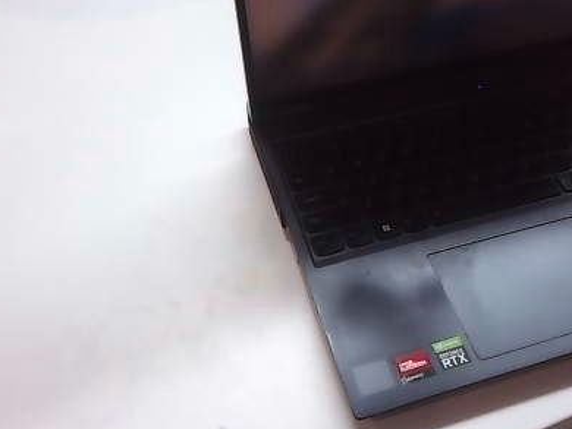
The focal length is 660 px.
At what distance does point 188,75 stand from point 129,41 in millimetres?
75

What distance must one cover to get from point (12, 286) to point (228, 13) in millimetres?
319

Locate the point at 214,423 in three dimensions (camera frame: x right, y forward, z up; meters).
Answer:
(-0.038, 0.367, -0.113)

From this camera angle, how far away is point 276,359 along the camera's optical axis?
0.39 metres

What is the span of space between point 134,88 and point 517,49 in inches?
12.12

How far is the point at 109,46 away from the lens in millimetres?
598

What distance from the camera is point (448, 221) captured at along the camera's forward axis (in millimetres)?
422

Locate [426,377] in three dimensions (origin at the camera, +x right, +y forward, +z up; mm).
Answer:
(76, 356, -88)

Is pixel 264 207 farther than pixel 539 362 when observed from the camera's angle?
Yes

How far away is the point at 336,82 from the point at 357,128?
3.6 cm

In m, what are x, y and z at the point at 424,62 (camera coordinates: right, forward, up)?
(0.103, 0.489, 0.114)

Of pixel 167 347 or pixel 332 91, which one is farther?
pixel 332 91

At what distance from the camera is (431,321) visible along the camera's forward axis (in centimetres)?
37.7

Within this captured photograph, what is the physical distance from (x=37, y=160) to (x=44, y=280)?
0.11 m

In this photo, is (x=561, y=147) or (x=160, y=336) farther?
(x=561, y=147)

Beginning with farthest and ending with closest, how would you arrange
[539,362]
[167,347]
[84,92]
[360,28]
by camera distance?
[84,92] → [360,28] → [167,347] → [539,362]

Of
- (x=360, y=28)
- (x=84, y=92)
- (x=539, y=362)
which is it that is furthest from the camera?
(x=84, y=92)

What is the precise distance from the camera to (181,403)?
1.235 feet

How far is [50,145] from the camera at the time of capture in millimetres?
519

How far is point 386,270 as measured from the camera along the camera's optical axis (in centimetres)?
40.1

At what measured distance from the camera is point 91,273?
0.44 meters

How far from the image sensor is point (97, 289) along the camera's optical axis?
1.411 ft

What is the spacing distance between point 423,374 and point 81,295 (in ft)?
0.71
